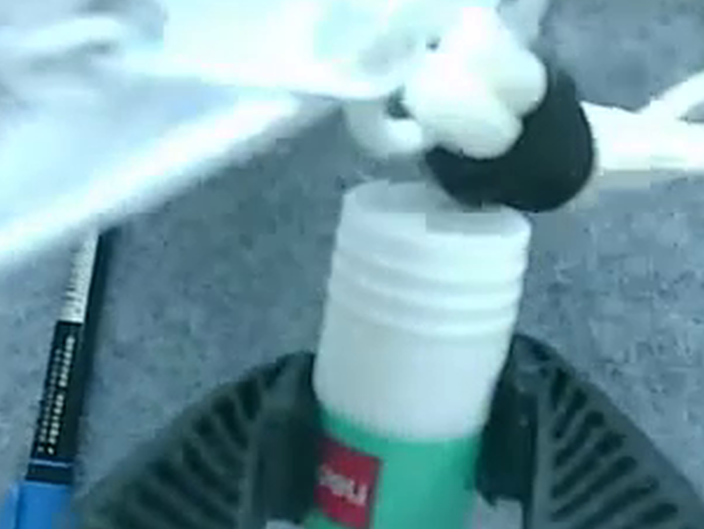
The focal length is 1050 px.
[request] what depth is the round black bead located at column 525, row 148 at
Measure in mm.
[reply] approximately 112mm
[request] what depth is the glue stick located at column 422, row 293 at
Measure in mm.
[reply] approximately 113mm
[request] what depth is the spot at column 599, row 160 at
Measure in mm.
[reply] approximately 122mm
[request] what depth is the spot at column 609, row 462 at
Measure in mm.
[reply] approximately 104mm
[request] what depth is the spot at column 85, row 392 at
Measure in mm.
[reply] approximately 298mm
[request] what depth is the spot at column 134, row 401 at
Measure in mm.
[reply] approximately 293mm
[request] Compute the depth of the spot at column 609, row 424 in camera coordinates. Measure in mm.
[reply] approximately 109mm
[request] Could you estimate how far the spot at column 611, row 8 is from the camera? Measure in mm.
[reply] approximately 274mm
